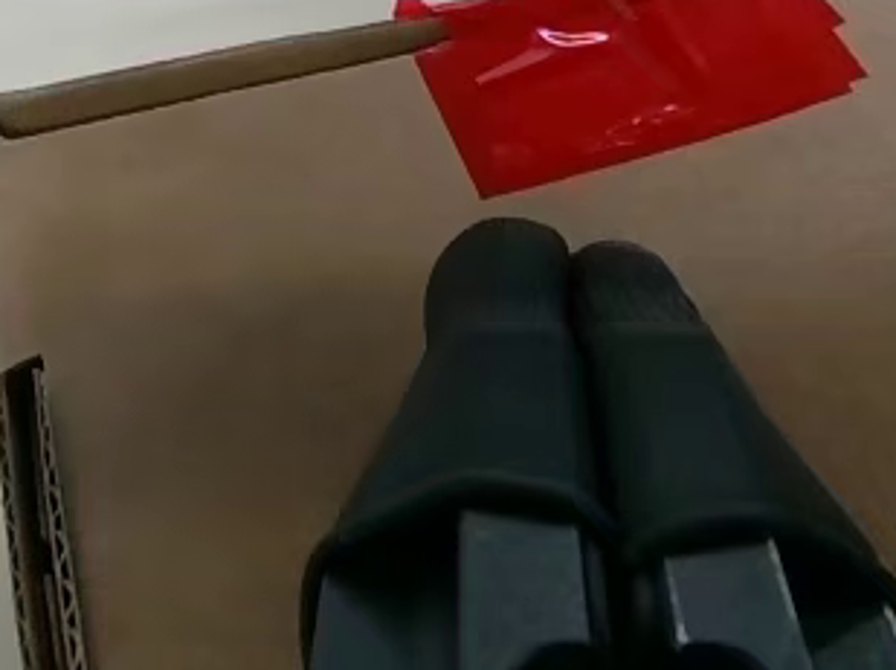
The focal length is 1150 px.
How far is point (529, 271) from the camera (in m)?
0.092
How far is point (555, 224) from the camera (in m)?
0.122
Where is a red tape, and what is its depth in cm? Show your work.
Position in the image: (630, 62)
Endpoints: (434, 97), (849, 46)
Apparent size = √((849 - 434)² + (97 - 46)²) = 418 px
Actual size ≈ 5.2 cm
Depth = focal length · actual size / apparent size = 1150 · 5.2 / 418 = 14.3 cm
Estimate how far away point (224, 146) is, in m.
0.127
